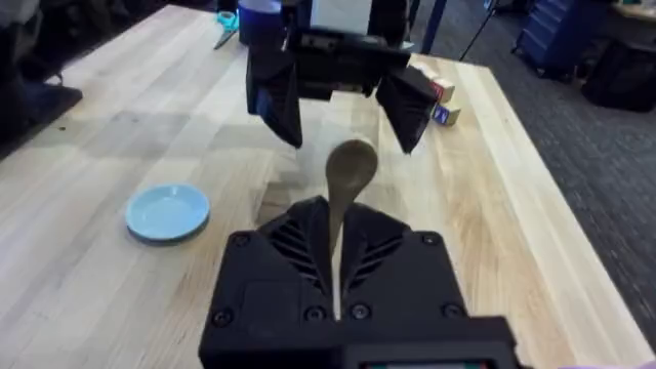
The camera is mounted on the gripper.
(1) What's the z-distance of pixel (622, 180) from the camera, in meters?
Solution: 2.300 m
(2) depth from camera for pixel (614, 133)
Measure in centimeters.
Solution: 281.3 cm
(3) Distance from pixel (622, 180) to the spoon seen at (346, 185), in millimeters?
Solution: 2765 mm
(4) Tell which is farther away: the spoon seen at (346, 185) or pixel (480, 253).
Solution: pixel (480, 253)
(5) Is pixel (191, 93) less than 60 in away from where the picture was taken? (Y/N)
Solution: Y
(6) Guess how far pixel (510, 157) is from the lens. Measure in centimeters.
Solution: 59.9 cm
